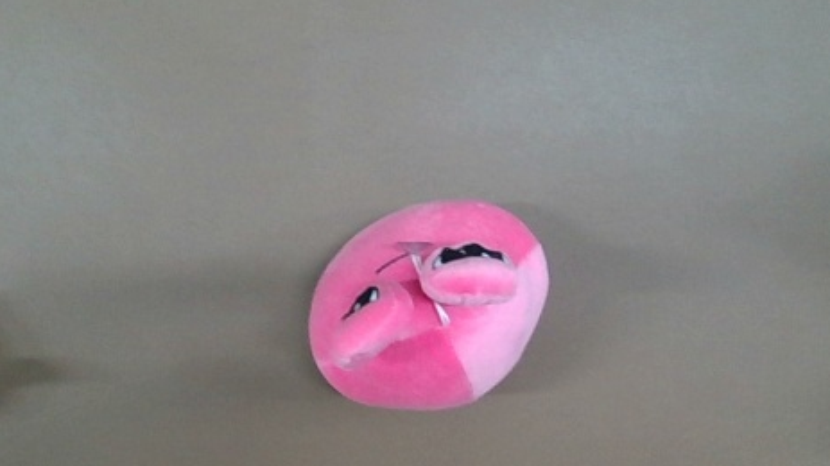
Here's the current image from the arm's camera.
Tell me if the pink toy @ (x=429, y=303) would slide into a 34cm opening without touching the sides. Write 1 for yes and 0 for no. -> 1
